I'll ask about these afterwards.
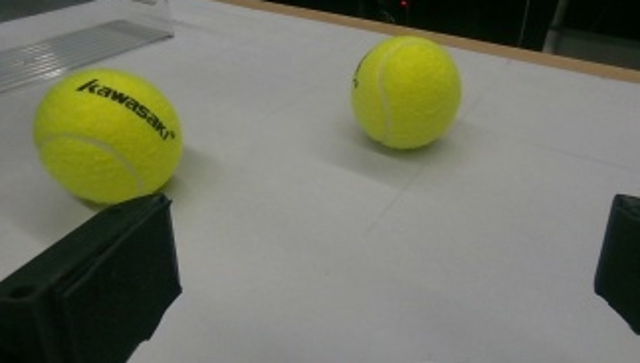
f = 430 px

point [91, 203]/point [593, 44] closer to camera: Point [91, 203].
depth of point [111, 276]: 0.069 meters.
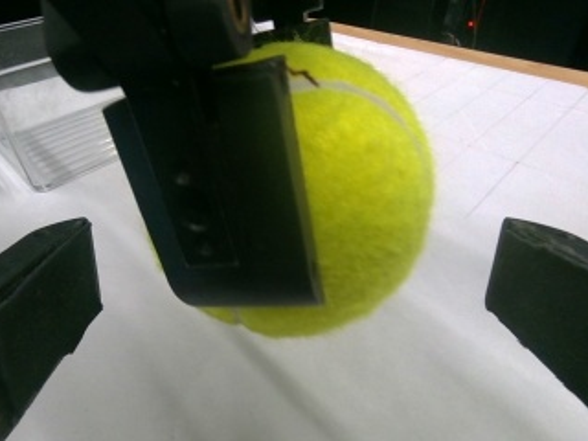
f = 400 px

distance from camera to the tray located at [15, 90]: 0.191 meters.
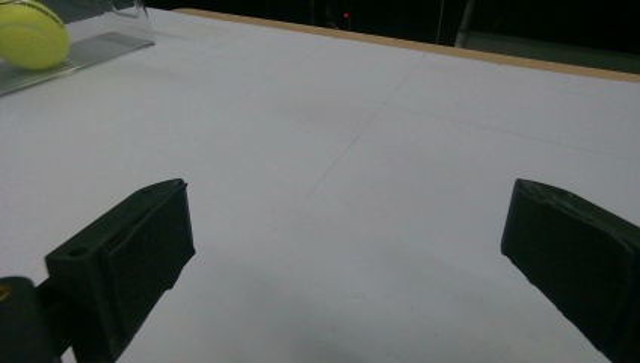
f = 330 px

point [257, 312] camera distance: 0.141 meters.
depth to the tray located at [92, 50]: 0.359 meters.
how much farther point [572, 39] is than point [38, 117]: 0.955 meters.
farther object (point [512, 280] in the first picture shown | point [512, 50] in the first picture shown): Point [512, 50] in the first picture shown.
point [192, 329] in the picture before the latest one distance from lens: 0.158 meters.
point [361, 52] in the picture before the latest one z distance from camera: 0.415 meters.
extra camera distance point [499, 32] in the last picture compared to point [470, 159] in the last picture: 1.116 meters.
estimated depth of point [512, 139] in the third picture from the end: 0.279 meters.
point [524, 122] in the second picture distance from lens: 0.297 meters.
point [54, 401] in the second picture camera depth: 0.133 meters.
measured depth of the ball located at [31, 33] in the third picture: 0.305 meters.
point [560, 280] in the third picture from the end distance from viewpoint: 0.182 meters.
